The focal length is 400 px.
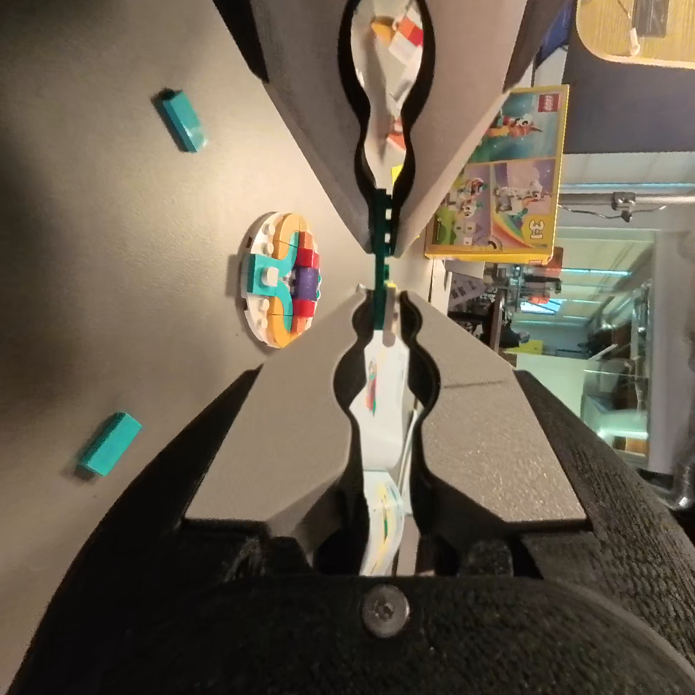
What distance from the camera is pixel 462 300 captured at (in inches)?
95.51

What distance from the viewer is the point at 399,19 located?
239 mm

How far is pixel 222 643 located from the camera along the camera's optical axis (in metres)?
0.05

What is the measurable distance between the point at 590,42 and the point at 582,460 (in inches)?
22.30

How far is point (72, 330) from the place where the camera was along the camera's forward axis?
110 mm

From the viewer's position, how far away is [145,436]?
0.444 feet

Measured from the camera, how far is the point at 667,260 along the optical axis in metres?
4.42

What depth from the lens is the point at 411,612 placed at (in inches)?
2.02

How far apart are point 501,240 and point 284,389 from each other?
0.41 metres

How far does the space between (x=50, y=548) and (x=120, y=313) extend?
0.204ft

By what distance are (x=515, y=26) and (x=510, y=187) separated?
15.27 inches

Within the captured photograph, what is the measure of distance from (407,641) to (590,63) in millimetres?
2139

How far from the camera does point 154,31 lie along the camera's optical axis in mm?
119

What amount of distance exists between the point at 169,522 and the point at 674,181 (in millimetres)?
6031

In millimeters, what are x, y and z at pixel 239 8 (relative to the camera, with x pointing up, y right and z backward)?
(74, -23, -88)

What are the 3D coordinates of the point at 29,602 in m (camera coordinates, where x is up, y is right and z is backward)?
(-0.062, -0.076, -0.110)

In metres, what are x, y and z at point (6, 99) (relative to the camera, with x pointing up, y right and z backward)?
(0.052, -0.070, -0.091)

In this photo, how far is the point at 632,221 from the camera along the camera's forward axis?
4.52 meters
